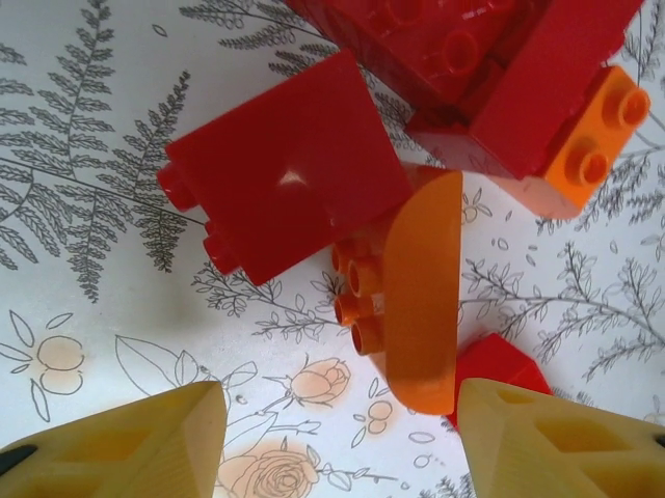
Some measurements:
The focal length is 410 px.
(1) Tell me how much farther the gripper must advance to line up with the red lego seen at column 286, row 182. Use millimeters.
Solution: 6 mm.
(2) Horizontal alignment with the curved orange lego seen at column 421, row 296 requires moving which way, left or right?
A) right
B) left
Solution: A) right
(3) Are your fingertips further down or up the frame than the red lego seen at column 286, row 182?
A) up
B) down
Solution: B) down
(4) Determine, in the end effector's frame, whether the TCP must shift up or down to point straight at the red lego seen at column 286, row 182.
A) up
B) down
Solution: A) up
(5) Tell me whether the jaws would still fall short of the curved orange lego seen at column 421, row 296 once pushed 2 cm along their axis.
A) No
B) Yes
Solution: A) No
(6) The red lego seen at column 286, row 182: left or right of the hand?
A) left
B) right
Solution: A) left
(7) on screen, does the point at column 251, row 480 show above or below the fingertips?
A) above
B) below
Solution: B) below
